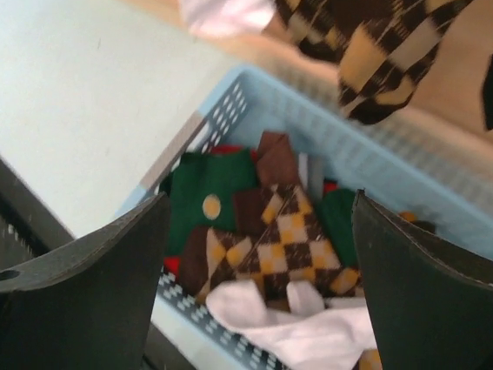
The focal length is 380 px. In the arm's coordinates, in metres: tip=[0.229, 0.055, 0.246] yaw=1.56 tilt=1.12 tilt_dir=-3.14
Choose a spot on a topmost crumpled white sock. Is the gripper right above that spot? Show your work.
Topmost crumpled white sock: pixel (283, 339)
Going straight down, the gripper lands at: (267, 228)
Error right in the image ≈ 0.012 m
Error up in the image ≈ -0.084 m
Image right, in the arm's axes = (cos(yaw), sin(yaw)) = (cos(1.56), sin(1.56)) = (0.011, 1.000)
Image up, in the arm's axes = (-sin(yaw), cos(yaw)) = (-1.000, 0.011)
Move = error right × image right + error up × image up = 0.012 × (0.011, 1.000) + (-0.084) × (-1.000, 0.011) = (0.084, 0.011) m
New position = tip + move = (0.229, 0.055) + (0.084, 0.011) = (0.313, 0.066) m
Distance to move = √(0.084² + 0.011²) = 0.085 m
Lined up (within 0.02 m)? 0.085 ≥ 0.02, so no
